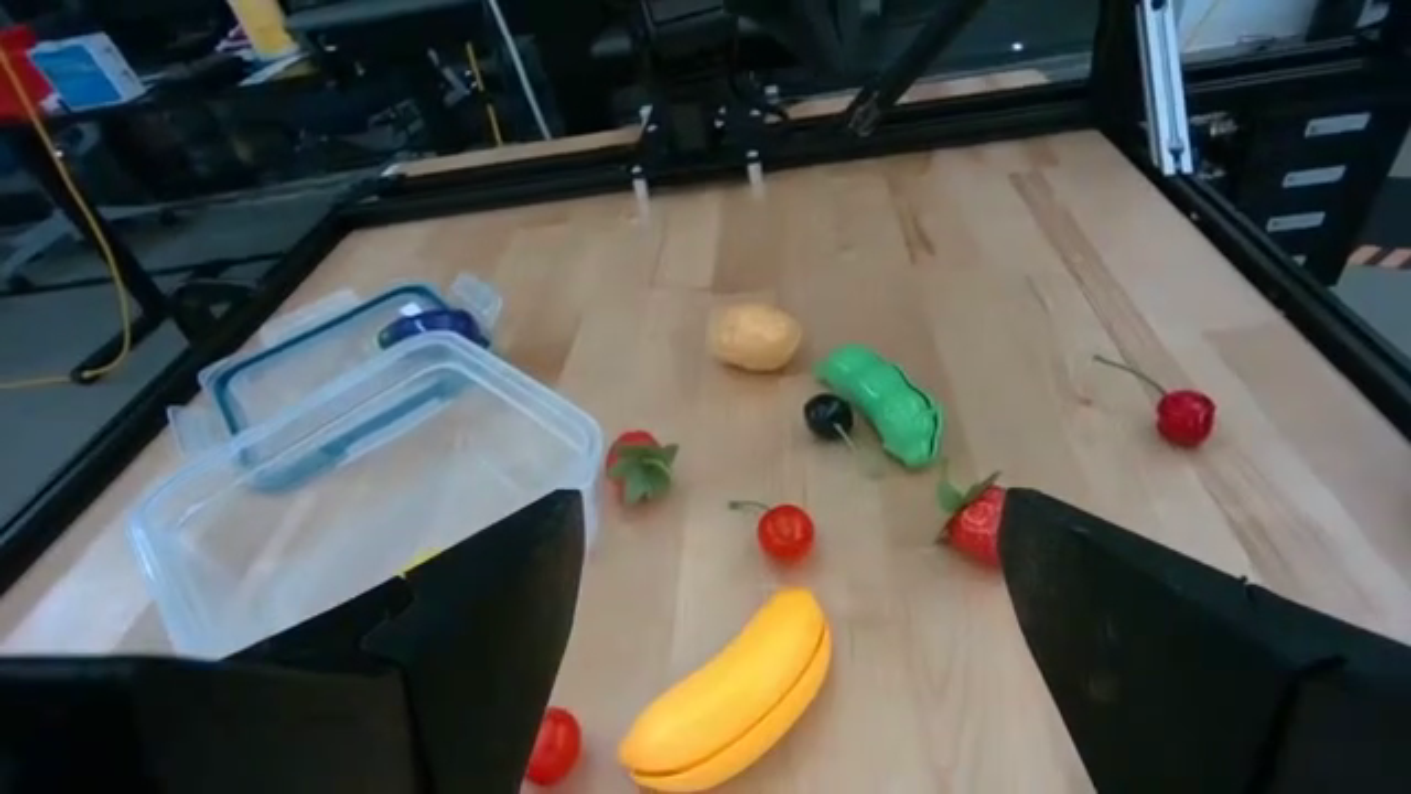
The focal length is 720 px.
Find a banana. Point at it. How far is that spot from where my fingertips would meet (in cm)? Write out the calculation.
Where the fingertips would meet: pixel (778, 529), depth: about 11.0 cm
Banana: pixel (722, 715), depth: about 24.1 cm
Forward = object depth - fingertip depth = 24.1 - 11.0 = 13.1 cm
Right of the fingertips: about -0.7 cm
Down from the fingertips: about 8.6 cm
Distance = sqrt(forward^2 + right^2 + down^2) = sqrt(13.1^2 + (-0.7)^2 + 8.6^2) = 15.7 cm
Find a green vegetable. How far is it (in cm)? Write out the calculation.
Position in the image: (865, 378)
Edges: (868, 419), (907, 380)
Apparent size = sqrt((907 - 868)^2 + (419 - 380)^2) = 55 px
Real size: about 2.8 cm
Depth = focal length * real size / apparent size = 720 * 2.8 / 55 = 36.7 cm
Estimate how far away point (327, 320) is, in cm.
54.0
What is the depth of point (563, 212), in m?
0.654
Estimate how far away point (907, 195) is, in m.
0.573
